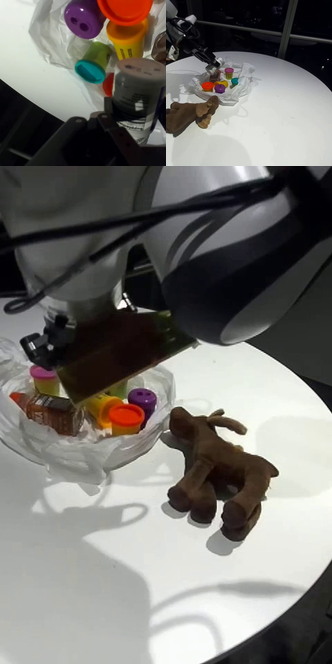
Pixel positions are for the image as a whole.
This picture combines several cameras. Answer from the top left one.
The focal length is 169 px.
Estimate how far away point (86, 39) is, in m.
0.279
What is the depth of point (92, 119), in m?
0.129
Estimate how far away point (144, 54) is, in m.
0.260
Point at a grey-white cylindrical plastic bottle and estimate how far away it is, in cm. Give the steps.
Position in the image: (140, 92)
Endpoints: (112, 92), (159, 106)
Size in the image = sqrt((159 - 112)^2 + (106 - 92)^2) = 49 px
True size ≈ 4.1 cm
Depth = focal length * true size / size in the image = 169 * 4.1 / 49 = 14.1 cm
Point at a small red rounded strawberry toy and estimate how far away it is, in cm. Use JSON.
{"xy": [108, 84], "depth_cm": 31.1}
